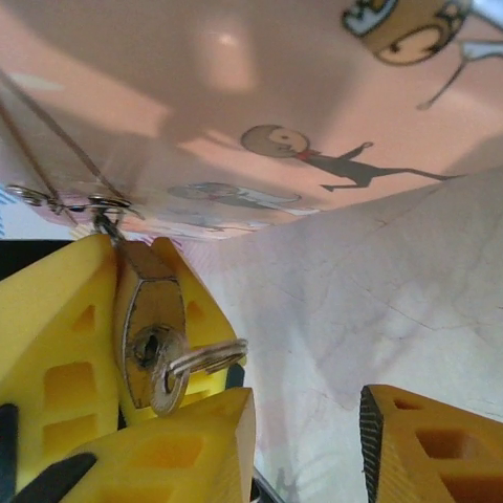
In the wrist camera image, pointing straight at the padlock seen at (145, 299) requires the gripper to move up.
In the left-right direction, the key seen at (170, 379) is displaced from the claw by 3.0 centimeters to the left.
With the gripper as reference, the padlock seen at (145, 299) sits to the left.
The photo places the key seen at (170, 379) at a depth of 8.8 centimeters.
